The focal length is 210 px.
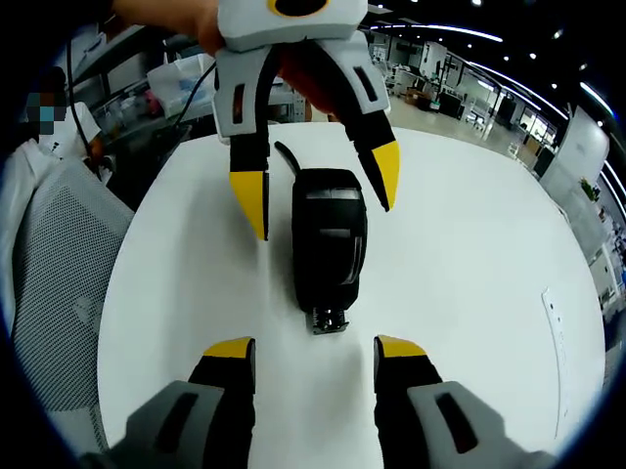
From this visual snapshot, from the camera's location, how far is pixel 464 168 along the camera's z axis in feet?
1.087

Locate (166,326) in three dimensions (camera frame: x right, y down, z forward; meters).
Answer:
(-0.133, 0.076, 0.136)

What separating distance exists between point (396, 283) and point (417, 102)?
4.704m

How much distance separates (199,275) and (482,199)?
0.425m

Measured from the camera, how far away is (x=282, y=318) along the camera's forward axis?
0.153m

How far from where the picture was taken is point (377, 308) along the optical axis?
0.161 m

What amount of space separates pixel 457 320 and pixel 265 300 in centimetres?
17.7

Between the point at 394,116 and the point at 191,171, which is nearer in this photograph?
the point at 191,171

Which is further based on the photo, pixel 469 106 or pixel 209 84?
pixel 469 106

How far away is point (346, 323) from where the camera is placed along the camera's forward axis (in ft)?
0.455

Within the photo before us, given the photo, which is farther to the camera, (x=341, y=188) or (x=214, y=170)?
(x=214, y=170)

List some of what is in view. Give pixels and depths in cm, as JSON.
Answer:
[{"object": "case", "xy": [330, 239], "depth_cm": 11.3}]

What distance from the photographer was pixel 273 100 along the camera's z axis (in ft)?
2.262

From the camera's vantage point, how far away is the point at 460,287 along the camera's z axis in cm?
17.3

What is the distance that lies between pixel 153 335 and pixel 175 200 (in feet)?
0.588

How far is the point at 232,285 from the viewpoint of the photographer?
167 millimetres

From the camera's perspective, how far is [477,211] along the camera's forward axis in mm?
250

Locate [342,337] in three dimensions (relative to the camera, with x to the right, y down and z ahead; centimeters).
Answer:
(2.0, 7.4, 14.6)
